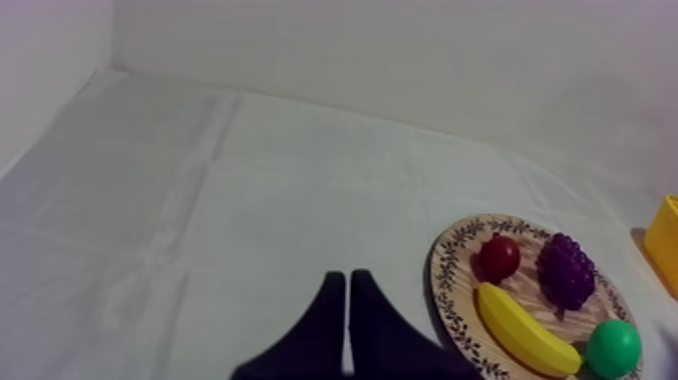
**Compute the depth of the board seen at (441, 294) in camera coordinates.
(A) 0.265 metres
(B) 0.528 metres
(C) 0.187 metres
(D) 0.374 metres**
D

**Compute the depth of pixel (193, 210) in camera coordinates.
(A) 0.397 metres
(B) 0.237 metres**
A

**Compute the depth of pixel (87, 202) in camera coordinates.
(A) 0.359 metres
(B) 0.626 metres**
A

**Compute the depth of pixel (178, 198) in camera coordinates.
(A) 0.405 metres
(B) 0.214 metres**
A

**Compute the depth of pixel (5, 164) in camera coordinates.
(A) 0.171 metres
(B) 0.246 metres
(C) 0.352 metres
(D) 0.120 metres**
C

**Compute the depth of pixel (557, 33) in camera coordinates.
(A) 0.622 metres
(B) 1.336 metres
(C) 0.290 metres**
A

